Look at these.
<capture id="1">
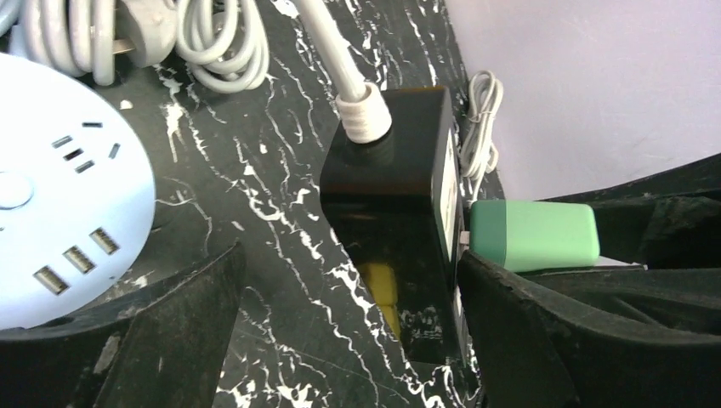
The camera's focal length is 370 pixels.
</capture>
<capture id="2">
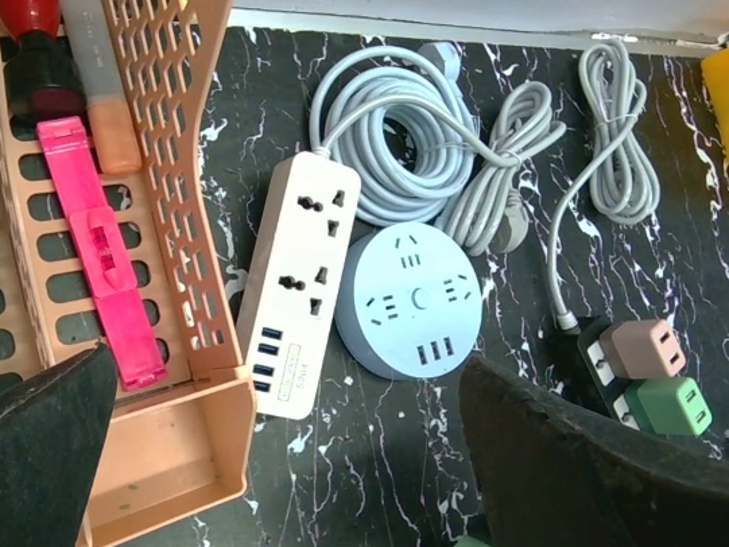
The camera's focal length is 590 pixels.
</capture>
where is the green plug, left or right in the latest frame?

right

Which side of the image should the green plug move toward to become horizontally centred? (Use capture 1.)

left

